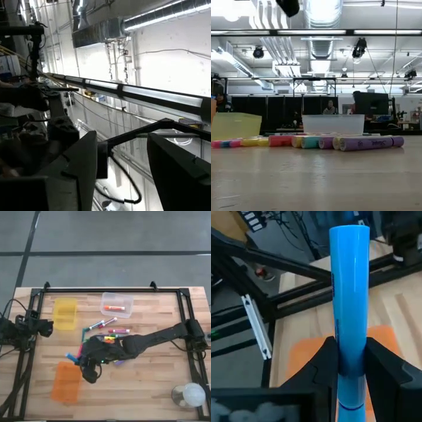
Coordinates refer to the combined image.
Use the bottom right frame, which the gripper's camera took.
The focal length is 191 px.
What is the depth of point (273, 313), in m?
0.484
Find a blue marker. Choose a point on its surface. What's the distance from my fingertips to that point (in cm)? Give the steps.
Where the fingertips would meet: pixel (353, 347), depth ≈ 10.9 cm
Blue marker: pixel (349, 299), depth ≈ 8.6 cm
Forward = object depth - fingertip depth = 8.6 - 10.9 = -2.3 cm
Right of the fingertips ≈ -0.4 cm
Down from the fingertips ≈ -2.6 cm
Total distance = sqrt(forward^2 + right^2 + down^2) = sqrt((-2.3)^2 + (-0.4)^2 + (-2.6)^2) = 3.5 cm
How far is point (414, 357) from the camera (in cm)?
32.6
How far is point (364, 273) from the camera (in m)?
0.084
